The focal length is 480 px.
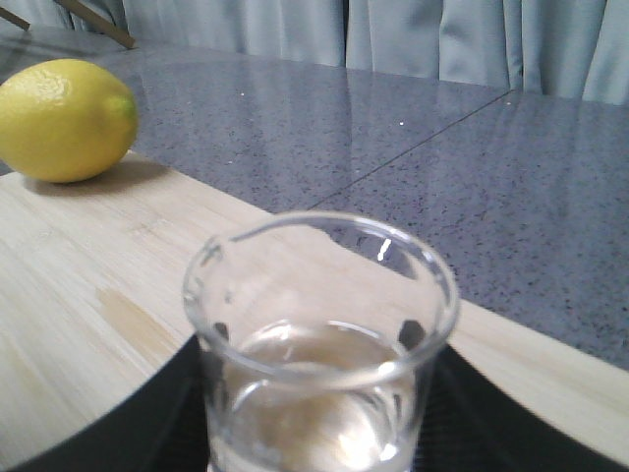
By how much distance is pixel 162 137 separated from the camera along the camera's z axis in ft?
1.302

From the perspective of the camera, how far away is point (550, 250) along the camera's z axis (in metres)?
0.228

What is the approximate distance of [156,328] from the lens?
169 millimetres

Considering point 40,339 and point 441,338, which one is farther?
point 40,339

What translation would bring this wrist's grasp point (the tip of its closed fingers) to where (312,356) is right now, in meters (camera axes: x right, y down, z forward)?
(-0.002, -0.005, -0.019)

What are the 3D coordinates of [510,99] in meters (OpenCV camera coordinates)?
(0.172, -0.112, 0.433)

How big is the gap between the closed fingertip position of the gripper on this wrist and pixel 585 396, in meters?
0.076

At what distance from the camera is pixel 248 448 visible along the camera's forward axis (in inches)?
3.07

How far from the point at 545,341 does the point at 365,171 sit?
0.184 meters

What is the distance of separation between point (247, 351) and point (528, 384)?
8.6 cm

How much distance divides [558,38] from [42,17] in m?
1.078

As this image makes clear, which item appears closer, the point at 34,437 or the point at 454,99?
the point at 34,437

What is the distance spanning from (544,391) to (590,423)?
13 mm

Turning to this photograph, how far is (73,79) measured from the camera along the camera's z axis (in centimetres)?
24.6

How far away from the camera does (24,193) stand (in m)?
0.269

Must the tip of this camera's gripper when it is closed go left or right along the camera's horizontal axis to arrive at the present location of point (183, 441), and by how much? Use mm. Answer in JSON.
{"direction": "left", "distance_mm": 23}

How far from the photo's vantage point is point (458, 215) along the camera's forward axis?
0.260 metres

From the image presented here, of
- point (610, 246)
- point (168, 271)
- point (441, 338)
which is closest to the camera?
point (441, 338)

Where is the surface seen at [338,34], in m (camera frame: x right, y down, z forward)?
(0.024, -0.226, 0.574)

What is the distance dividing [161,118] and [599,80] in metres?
0.384

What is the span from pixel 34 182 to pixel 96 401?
0.606ft

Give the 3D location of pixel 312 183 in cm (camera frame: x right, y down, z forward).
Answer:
(-0.4, -2.7, 30.6)

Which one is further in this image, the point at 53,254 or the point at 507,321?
the point at 53,254

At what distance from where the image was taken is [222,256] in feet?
0.379

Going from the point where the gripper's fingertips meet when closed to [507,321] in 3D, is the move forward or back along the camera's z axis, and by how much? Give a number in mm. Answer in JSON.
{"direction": "forward", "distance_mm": 44}

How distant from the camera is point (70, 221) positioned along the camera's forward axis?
239 millimetres

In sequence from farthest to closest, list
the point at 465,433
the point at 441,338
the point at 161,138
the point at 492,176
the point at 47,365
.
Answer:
the point at 161,138
the point at 492,176
the point at 47,365
the point at 441,338
the point at 465,433
